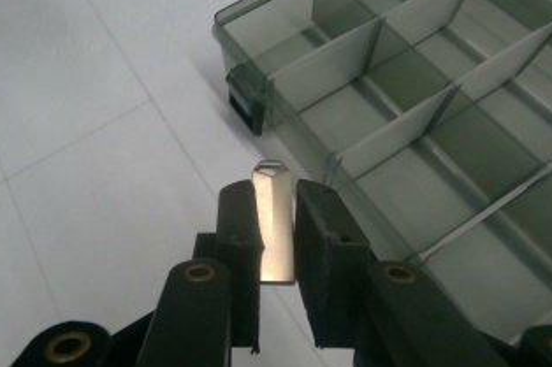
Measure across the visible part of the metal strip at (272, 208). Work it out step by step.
Real span ≈ 3.0 cm
Opposite edges: (272, 160), (274, 283)
Span in the image = sqrt((274 - 272)^2 + (283 - 160)^2) = 123 px
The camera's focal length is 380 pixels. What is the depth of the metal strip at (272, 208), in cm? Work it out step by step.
Distance = focal length * real span / span in the image = 380 * 3.0 / 123 = 9.3 cm
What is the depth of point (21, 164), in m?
0.213
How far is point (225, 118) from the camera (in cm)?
21.3
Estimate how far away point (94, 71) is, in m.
0.235
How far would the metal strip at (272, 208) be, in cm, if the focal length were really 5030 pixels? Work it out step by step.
Distance = focal length * real span / span in the image = 5030 * 3.0 / 123 = 122.7 cm
